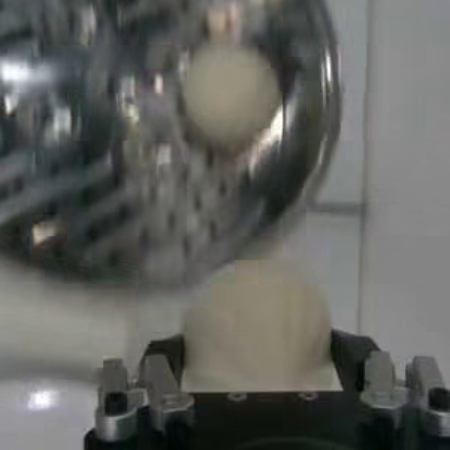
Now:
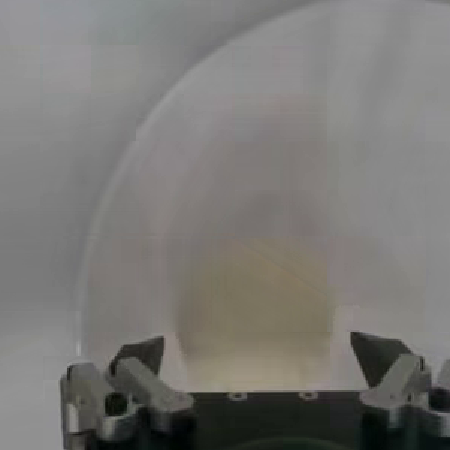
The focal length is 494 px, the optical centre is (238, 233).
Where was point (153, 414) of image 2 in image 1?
on the gripper
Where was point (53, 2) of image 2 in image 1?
out of view
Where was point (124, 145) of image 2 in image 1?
out of view
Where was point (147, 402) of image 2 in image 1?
on the gripper
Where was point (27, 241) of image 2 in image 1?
out of view
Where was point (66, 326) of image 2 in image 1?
out of view
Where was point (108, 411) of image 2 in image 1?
on the gripper
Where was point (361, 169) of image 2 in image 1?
out of view
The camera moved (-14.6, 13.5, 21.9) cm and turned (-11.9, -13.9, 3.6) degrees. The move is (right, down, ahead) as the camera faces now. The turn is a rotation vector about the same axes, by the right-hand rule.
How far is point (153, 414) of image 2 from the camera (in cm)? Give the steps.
Same point in image 1: it moves with the camera, so can't triangulate
Estimated depth ≈ 14.9 cm
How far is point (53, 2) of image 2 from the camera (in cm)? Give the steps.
Same point in image 1: out of view, so can't triangulate
Estimated depth ≈ 23.3 cm
